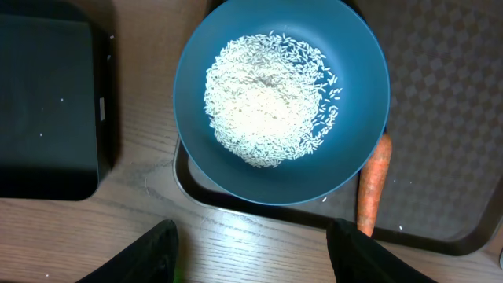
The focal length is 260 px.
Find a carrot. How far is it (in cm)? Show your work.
Location: (374, 170)
Endpoints: (360, 180), (383, 186)
Span in pixels = sqrt((383 - 360)^2 + (186 - 180)^2) = 24 px
Physical span ≈ 2.5 cm
Distance from the camera = focal length * physical span / span in pixels = 260 * 2.5 / 24 = 27.1 cm
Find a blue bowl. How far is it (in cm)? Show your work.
Location: (320, 22)
Endpoints: (174, 102), (389, 102)
Span in pixels = 389 - 174 = 215 px
Physical span ≈ 20.5 cm
Distance from the camera = focal length * physical span / span in pixels = 260 * 20.5 / 215 = 24.8 cm
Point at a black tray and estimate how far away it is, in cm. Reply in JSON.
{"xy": [441, 208], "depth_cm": 32.7}
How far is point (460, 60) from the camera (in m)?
0.29
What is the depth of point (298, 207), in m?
0.31
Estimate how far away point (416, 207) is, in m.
0.32
